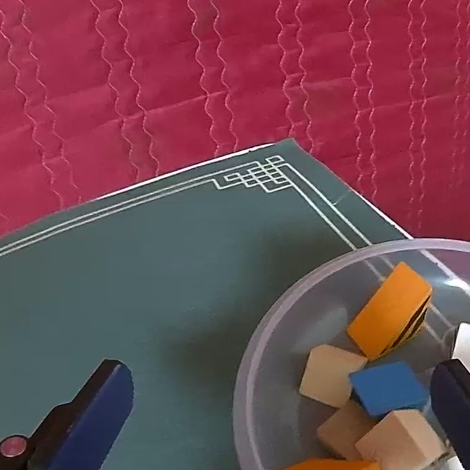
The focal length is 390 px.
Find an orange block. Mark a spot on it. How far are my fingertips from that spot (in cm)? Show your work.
Where the fingertips would meet: pixel (282, 353), depth ≈ 13.1 cm
Orange block: pixel (387, 311), depth ≈ 23.0 cm
Ahead = object depth - fingertip depth = 23.0 - 13.1 = 9.9 cm
Right of the fingertips ≈ 6.3 cm
Down from the fingertips ≈ 0.1 cm
Total distance = sqrt(ahead^2 + right^2 + down^2) = sqrt(9.9^2 + 6.3^2 + 0.1^2) = 11.7 cm
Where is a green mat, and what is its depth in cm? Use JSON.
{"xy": [27, 333], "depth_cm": 26.4}
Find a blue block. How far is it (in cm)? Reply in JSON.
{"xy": [391, 387], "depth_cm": 19.3}
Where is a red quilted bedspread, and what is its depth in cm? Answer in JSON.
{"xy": [90, 27], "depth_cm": 31.9}
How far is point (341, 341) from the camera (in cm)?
24.1
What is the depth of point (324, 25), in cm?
42.5
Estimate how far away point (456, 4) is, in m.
0.471
